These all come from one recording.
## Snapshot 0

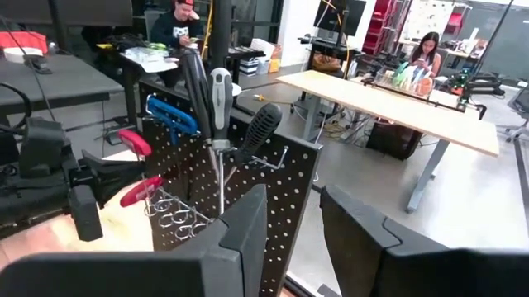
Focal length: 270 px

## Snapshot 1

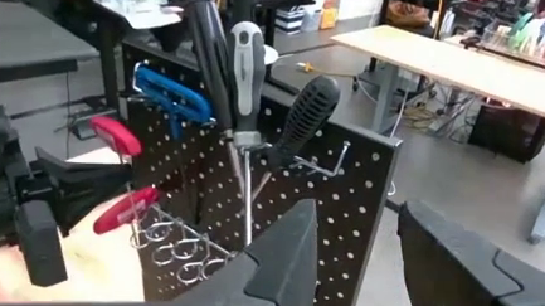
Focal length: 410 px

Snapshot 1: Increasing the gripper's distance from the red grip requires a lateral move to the right.
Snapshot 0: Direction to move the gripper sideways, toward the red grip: left.
